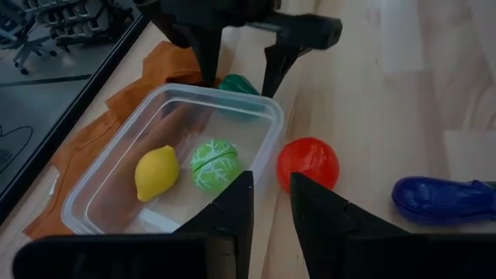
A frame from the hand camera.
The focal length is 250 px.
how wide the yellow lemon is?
approx. 4.5 cm

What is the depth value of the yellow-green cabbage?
approx. 23.1 cm

